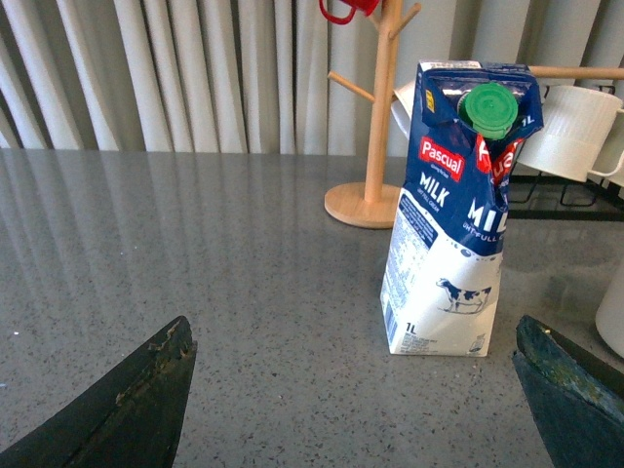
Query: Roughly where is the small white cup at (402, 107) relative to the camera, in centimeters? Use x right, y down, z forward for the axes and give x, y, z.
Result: (10.5, -15.5, 45.3)
